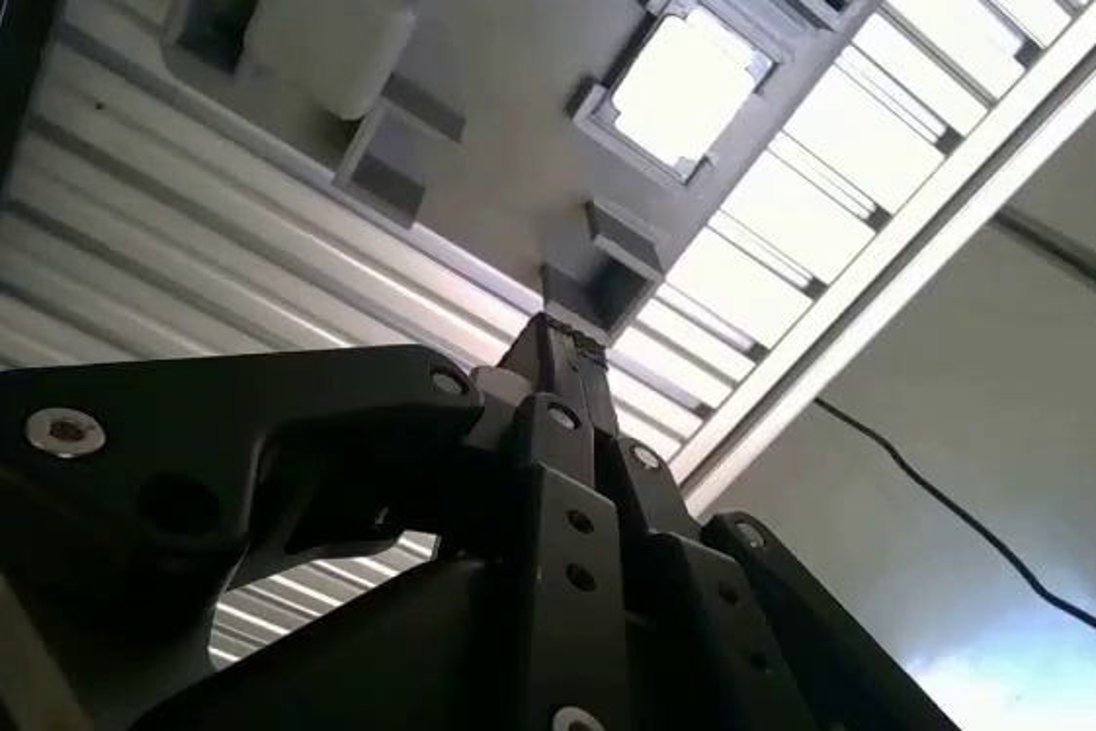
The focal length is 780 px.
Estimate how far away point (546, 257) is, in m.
0.335
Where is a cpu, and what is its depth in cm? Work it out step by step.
Pixel: (688, 83)
Edges: (639, 53), (730, 121)
Span in the image = √((730 - 639)² + (121 - 53)²) = 114 px
True span ≈ 4.3 cm
Depth = focal length × true span / span in the image = 780 × 4.3 / 114 = 29.4 cm
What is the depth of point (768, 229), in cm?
33.8
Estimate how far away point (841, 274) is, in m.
0.351
